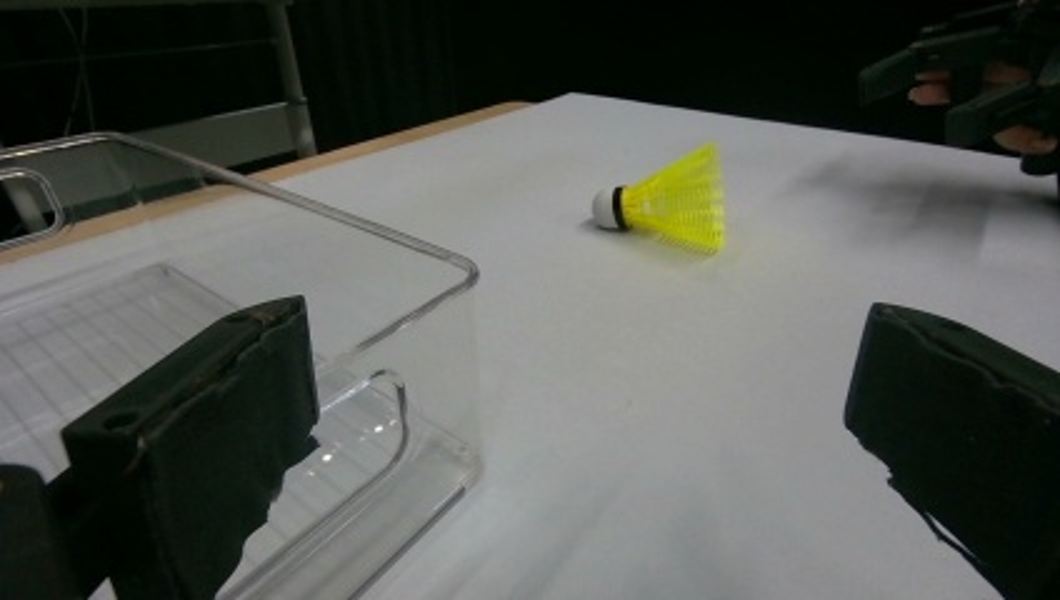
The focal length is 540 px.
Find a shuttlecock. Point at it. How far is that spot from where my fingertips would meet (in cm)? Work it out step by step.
Where the fingertips would meet: pixel (576, 336), depth ≈ 11.4 cm
Shuttlecock: pixel (671, 198), depth ≈ 32.6 cm
Forward = object depth - fingertip depth = 32.6 - 11.4 = 21.2 cm
Right of the fingertips ≈ 7.5 cm
Down from the fingertips ≈ -6.9 cm
Distance = √(forward² + right² + down²) = √(21.2² + 7.5² + (-6.9)²) = 23.5 cm
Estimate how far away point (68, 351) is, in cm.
24.3
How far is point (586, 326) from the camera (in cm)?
26.4
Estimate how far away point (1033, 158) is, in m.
0.37
